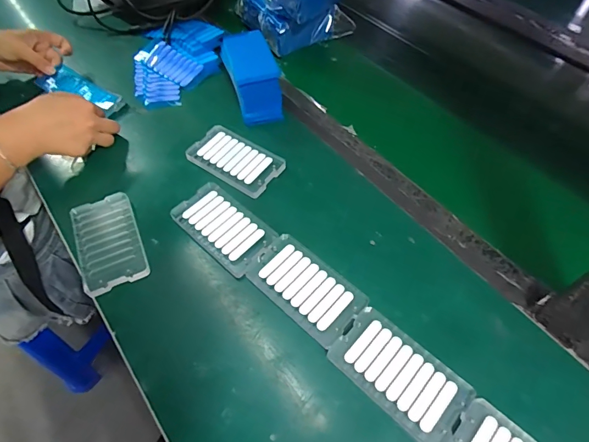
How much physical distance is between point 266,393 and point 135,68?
541 mm

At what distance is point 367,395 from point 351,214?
205 millimetres

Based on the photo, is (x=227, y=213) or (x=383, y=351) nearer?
(x=383, y=351)

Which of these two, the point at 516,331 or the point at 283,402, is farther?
the point at 516,331

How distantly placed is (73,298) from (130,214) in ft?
1.316

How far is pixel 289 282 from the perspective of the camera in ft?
1.352

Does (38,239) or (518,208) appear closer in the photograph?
(518,208)

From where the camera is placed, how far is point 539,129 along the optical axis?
20.76 inches

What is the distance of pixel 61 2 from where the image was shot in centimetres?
72.6

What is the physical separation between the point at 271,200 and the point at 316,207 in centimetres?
5.7

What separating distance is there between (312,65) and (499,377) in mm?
615

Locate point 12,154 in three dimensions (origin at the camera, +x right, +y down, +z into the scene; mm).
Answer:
(-332, -78, 444)

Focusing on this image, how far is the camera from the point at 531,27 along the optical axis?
695 millimetres

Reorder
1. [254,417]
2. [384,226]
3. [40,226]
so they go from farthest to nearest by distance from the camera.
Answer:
[40,226] > [384,226] > [254,417]

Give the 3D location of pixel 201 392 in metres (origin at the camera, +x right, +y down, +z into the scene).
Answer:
(-0.088, 0.163, 0.361)

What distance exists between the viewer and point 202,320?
1.309 ft

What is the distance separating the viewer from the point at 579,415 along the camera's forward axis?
0.350 metres

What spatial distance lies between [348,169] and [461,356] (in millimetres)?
256

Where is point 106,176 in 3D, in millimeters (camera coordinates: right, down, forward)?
(-258, -61, 521)

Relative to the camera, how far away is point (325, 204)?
47.8 cm

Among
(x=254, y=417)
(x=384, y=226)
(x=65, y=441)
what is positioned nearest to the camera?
(x=254, y=417)

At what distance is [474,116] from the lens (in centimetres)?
56.3

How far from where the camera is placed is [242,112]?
0.560 metres
